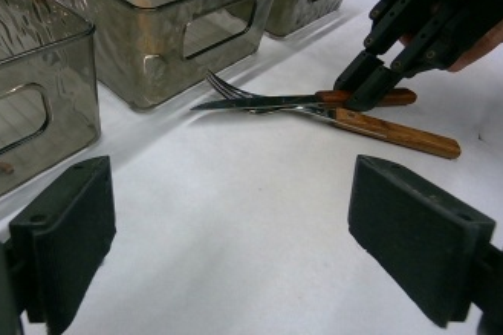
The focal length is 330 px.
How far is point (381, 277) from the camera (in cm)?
17.7
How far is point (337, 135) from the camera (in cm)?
25.2
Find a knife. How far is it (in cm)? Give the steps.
Location: (355, 123)
Edge pixels: (235, 99), (456, 141)
Size in pixels = sqrt((456 - 235)**2 + (141 - 99)**2) = 225 px
Actual size ~ 17.3 cm
Depth = focal length * actual size / size in pixels = 330 * 17.3 / 225 = 25.4 cm
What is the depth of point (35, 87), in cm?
15.1
